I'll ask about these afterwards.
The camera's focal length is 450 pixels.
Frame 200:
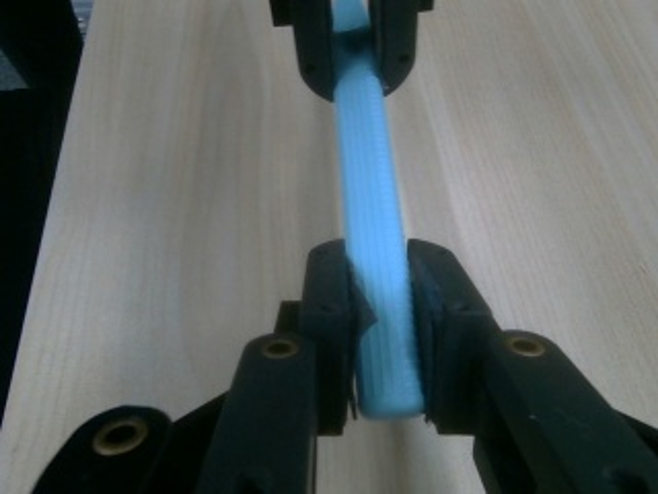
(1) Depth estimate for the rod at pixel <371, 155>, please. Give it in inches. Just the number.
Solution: 3.6
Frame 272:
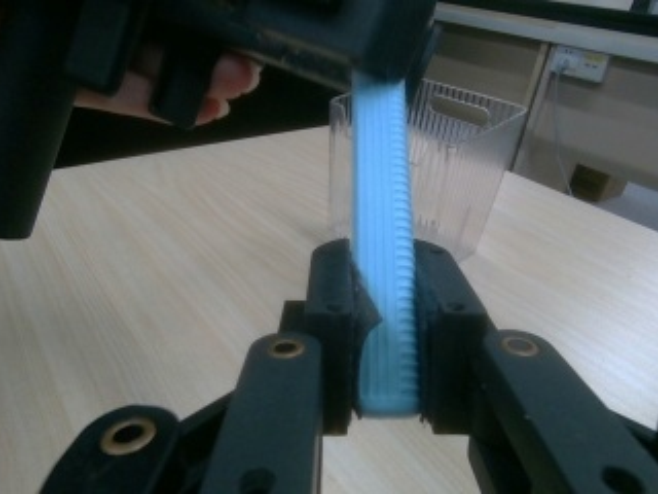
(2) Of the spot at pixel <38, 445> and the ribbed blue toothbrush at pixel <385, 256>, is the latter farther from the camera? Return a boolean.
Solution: False
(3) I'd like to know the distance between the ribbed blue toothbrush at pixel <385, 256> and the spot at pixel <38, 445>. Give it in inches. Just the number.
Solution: 7.6
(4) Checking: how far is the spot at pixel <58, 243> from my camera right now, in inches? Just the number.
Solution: 12.7
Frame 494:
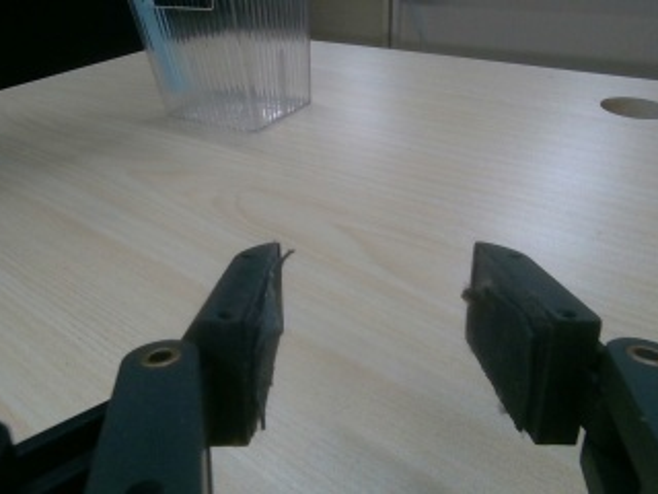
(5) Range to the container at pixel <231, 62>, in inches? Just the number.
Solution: 12.1
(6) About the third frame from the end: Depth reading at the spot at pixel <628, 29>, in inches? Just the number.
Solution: 6.9
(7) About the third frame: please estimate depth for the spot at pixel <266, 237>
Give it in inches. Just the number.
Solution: 9.2
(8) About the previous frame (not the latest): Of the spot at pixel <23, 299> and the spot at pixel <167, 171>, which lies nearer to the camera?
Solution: spot at pixel <23, 299>
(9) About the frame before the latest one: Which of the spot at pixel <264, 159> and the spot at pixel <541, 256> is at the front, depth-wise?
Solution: spot at pixel <541, 256>
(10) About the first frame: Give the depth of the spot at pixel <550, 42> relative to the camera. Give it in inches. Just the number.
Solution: 6.9
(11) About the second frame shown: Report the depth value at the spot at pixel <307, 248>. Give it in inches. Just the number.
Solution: 13.6
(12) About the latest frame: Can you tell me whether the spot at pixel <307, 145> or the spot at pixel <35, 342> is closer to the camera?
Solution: spot at pixel <35, 342>
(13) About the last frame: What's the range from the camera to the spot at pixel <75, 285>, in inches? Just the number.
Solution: 8.3
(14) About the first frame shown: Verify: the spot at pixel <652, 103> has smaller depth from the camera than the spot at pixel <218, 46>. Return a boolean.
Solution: True
